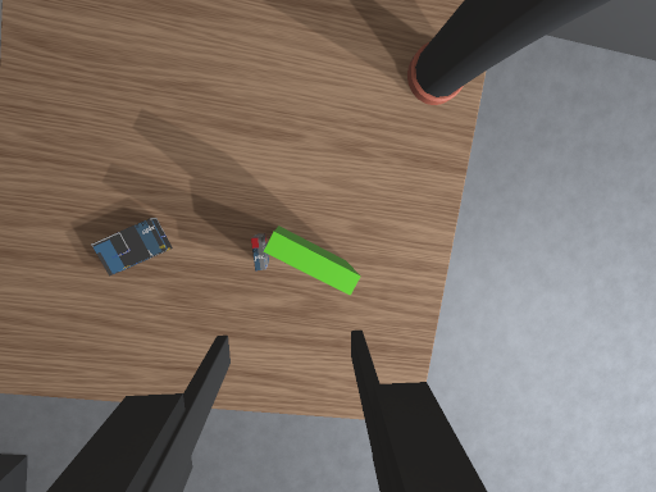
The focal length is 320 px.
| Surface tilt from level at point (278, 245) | 0 degrees |
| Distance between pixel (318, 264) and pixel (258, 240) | 0.102 m |
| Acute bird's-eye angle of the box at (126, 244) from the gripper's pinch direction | 23 degrees |
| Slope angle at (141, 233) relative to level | 0 degrees |
